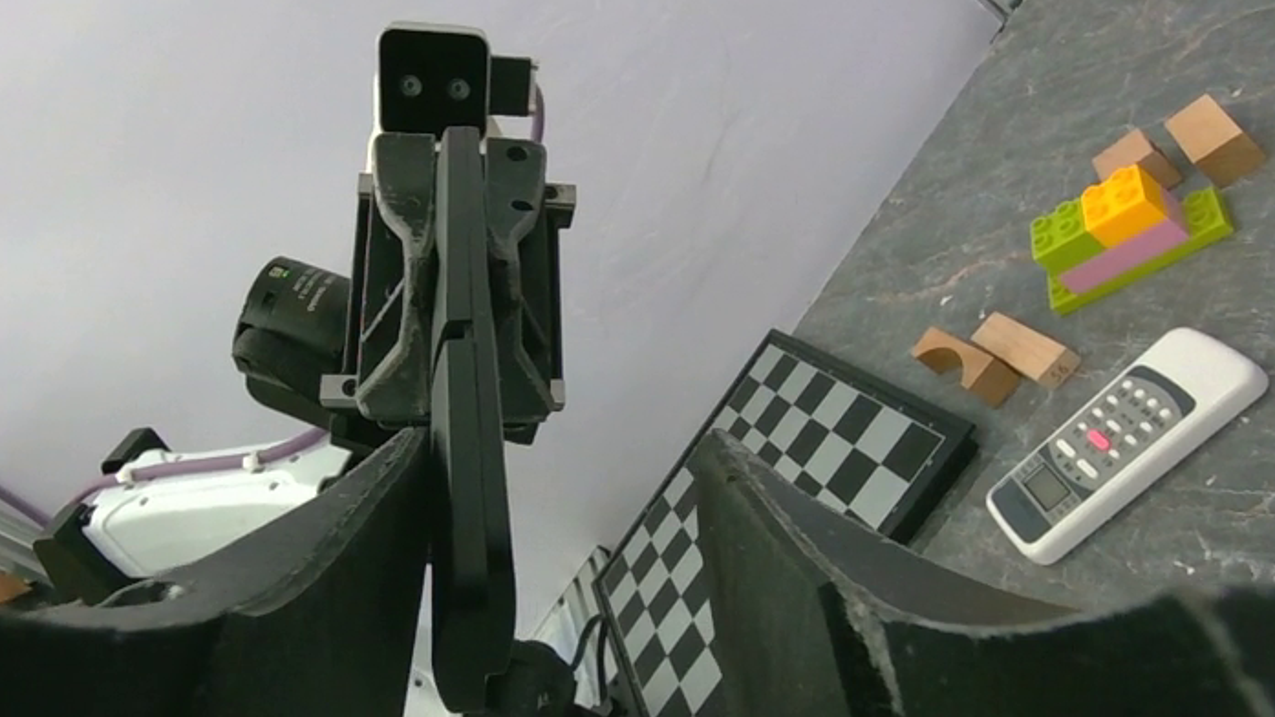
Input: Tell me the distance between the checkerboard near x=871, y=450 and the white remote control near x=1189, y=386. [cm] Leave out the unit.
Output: 19.6
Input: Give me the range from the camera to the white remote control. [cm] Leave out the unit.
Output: 36.6
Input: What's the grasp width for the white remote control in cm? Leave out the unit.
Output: 4.8
